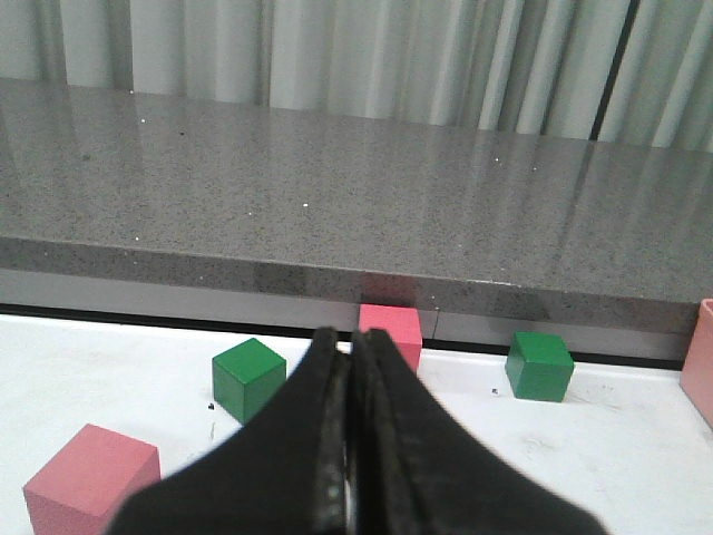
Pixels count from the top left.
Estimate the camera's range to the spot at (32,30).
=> 107.3 cm
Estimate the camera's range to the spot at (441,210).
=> 72.2 cm
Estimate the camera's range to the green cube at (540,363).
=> 53.1 cm
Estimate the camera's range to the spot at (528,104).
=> 112.5 cm
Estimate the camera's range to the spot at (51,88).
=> 106.7 cm
